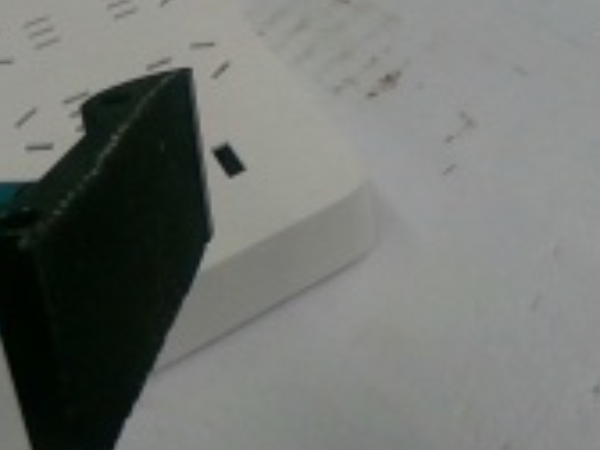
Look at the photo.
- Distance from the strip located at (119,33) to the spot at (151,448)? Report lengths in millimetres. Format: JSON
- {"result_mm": 126}
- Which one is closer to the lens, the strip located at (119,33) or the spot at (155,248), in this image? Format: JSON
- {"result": "spot at (155,248)"}
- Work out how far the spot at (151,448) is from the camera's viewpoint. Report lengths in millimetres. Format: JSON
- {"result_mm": 200}
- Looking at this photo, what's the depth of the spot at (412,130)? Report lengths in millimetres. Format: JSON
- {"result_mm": 250}
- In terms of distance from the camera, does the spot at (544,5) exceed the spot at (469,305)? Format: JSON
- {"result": true}
